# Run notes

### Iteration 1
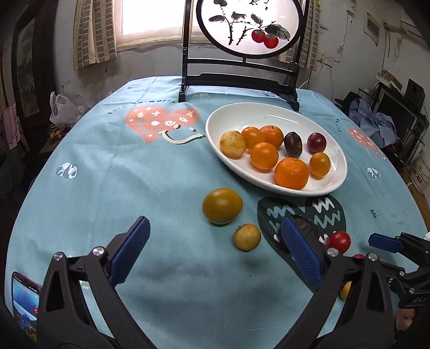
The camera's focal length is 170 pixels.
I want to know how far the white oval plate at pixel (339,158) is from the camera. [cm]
23.7 centimeters.

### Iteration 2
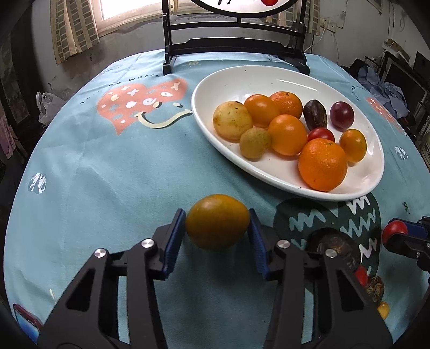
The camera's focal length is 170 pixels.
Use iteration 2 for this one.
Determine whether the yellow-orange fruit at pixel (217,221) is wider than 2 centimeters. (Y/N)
Y.

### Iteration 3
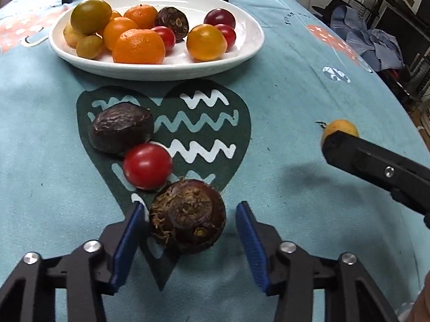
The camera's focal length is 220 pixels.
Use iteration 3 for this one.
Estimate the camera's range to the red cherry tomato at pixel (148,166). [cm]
11.8 centimeters.
